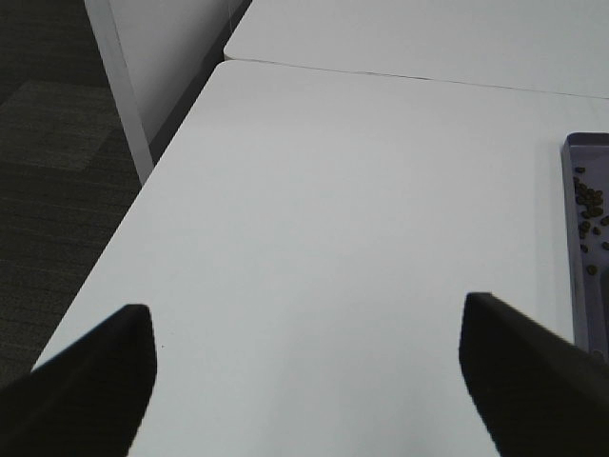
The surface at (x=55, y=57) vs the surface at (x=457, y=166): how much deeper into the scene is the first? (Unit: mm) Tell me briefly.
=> Depth difference is 1489 mm.
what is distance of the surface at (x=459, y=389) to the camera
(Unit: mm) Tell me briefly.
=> Roughly 371 mm from the viewpoint.
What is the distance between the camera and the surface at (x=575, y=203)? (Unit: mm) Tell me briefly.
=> It's about 487 mm away.
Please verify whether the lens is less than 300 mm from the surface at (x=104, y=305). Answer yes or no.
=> no
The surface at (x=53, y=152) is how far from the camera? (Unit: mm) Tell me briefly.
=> Looks like 1643 mm.
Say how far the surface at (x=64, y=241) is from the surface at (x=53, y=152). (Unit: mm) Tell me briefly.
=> I get 415 mm.
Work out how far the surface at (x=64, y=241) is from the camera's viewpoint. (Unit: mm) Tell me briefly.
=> Maybe 1394 mm.
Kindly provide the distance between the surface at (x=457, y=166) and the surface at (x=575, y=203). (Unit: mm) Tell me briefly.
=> My estimate is 124 mm.
